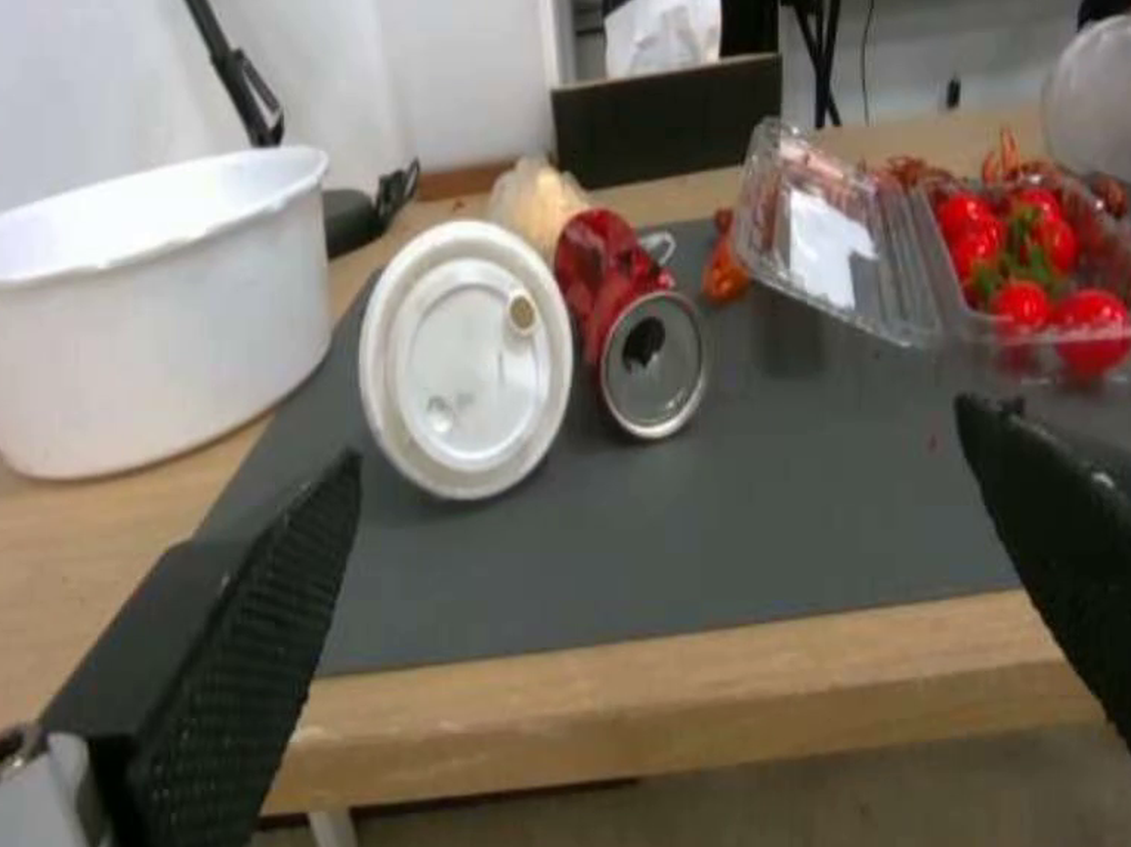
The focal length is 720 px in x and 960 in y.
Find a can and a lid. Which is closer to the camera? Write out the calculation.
Can: at (640, 333), depth ~ 32.7 cm
Lid: at (463, 343), depth ~ 29.3 cm
Depths: 29.3 < 32.7
Closer: lid
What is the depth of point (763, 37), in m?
2.148
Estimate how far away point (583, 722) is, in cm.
21.7
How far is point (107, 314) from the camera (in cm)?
34.0
